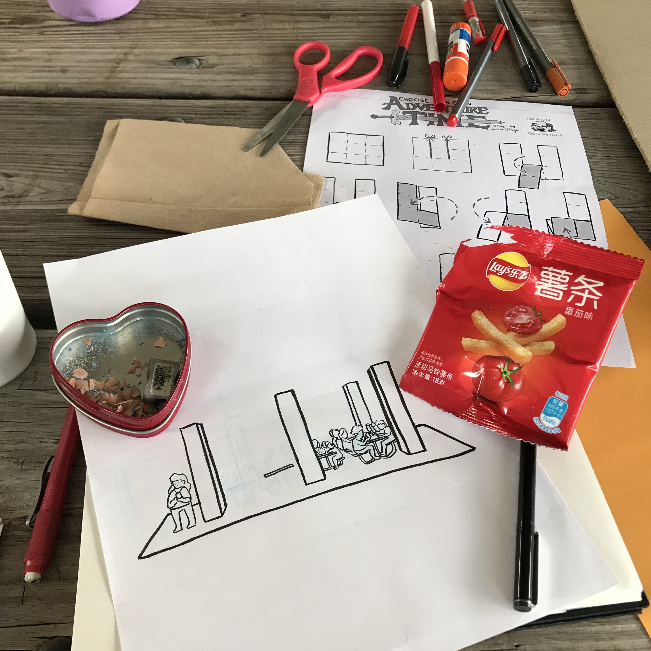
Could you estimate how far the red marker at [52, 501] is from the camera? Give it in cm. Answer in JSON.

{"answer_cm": 45.1}

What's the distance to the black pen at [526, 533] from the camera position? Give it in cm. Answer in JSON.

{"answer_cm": 43.8}

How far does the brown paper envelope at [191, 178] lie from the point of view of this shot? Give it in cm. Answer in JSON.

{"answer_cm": 58.8}

